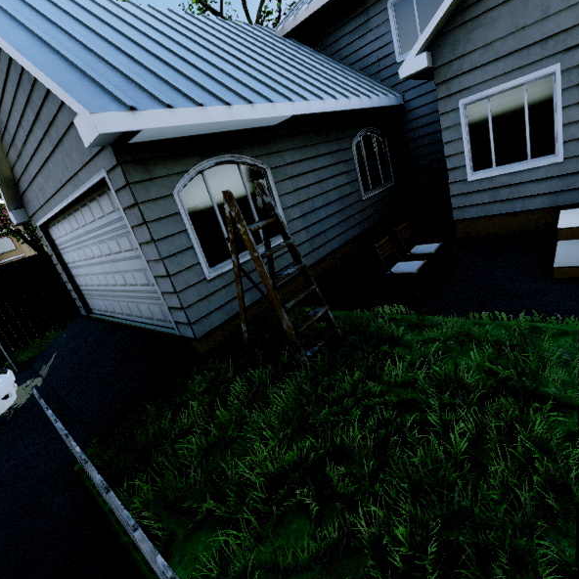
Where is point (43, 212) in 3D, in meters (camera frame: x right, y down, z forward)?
(-5.39, -1.69, 6.77)

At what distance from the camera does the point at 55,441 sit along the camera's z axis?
4.23 m

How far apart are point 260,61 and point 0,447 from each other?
8055mm

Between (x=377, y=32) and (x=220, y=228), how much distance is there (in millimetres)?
7627

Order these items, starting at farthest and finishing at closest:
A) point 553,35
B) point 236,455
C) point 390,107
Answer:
point 390,107 > point 553,35 > point 236,455

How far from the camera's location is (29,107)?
4.79 m

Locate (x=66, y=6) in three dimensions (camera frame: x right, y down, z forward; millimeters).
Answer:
(-3800, -4818, 5195)

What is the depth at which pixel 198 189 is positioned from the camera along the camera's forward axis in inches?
181

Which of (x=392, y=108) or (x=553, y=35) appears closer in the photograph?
(x=553, y=35)

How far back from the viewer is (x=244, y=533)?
7.32 ft

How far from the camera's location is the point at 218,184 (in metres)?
4.86

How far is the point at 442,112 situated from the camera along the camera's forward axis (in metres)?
5.69

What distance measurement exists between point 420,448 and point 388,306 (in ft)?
7.56

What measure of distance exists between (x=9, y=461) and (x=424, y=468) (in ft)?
16.8

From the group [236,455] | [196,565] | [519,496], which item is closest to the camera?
[519,496]

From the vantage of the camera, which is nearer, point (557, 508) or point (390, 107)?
point (557, 508)

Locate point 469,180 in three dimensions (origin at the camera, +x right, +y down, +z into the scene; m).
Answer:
(3.38, -2.06, 5.88)

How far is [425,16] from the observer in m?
7.57

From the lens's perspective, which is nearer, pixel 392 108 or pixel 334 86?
pixel 334 86

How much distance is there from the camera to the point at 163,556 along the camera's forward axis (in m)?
2.36

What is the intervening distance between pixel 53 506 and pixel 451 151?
7704 millimetres

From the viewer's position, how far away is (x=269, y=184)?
5593 millimetres

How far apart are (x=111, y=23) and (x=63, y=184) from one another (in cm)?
279
